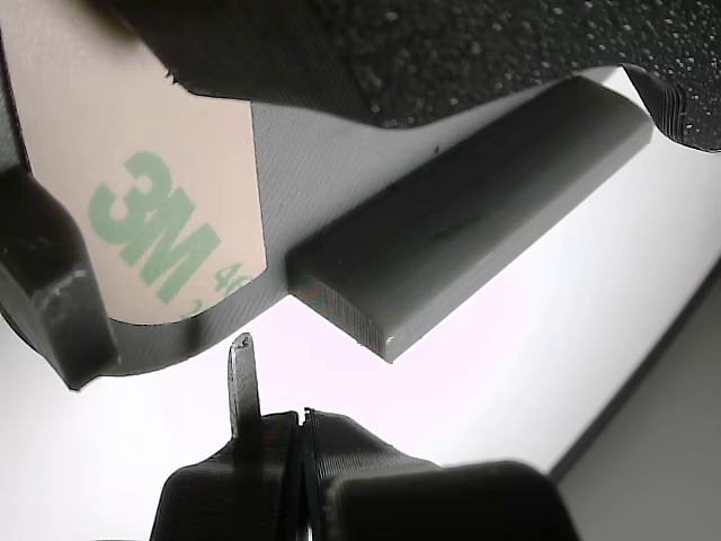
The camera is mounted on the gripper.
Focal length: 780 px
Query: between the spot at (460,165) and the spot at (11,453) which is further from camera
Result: It's the spot at (460,165).
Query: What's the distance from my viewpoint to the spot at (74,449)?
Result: I'd estimate 0.12 m.
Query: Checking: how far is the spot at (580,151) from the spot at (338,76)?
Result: Just about 0.09 m.
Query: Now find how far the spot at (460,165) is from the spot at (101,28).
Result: About 0.08 m apart.
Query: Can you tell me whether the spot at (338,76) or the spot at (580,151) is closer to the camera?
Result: The spot at (338,76) is nearer the lens.
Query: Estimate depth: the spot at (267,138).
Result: Somewhere near 0.10 m.
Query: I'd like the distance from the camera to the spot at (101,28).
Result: Estimated at 0.07 m.
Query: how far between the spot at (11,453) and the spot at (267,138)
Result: Just about 0.06 m.
